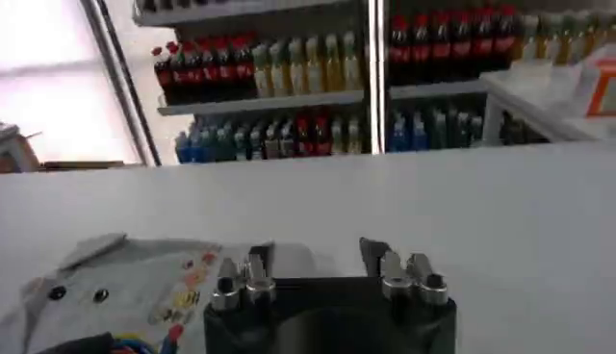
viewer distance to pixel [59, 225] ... 46.1 centimetres
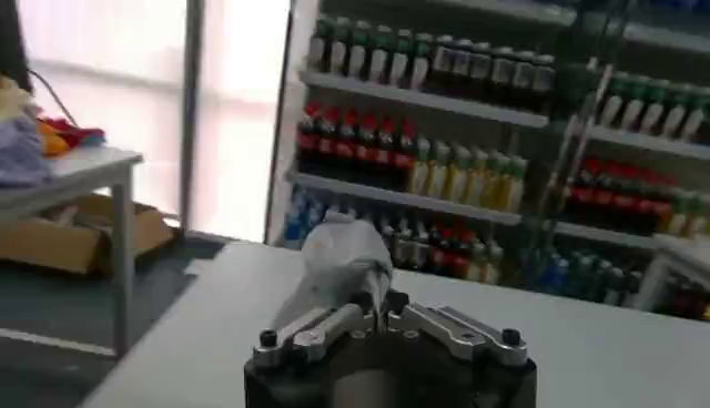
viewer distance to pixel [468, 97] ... 131.2 centimetres
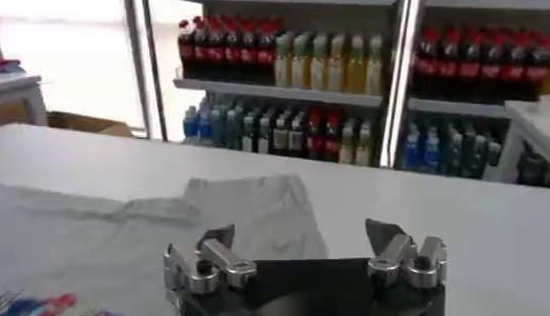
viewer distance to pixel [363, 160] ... 134.1 centimetres
